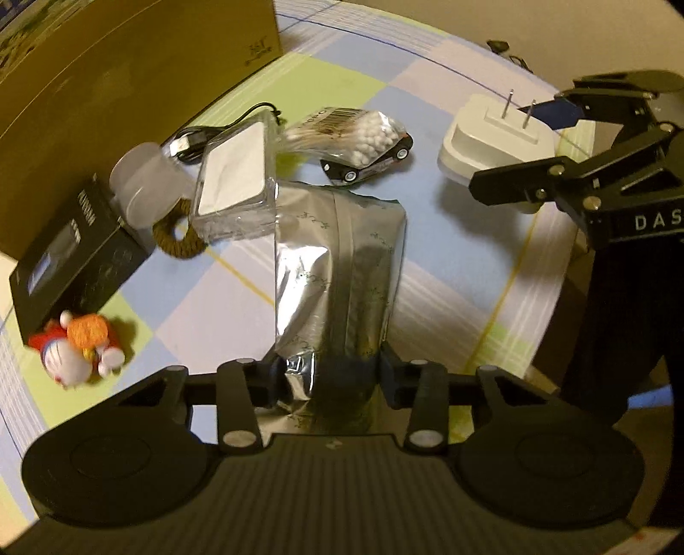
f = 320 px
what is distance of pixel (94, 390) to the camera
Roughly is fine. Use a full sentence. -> Pixel (94, 390) appears at a camera distance of 175 mm.
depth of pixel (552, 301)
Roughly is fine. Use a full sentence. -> The camera sees pixel (552, 301) at a depth of 189 mm.
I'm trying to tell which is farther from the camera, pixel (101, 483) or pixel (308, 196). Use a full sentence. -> Depth comparison of pixel (101, 483) and pixel (308, 196): the farther is pixel (308, 196).
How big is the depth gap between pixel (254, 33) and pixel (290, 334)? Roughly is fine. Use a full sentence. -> The front-to-back separation from pixel (290, 334) back to pixel (254, 33) is 105 mm.
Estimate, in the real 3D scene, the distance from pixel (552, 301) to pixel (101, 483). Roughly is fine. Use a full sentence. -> The distance from pixel (552, 301) to pixel (101, 483) is 251 mm.
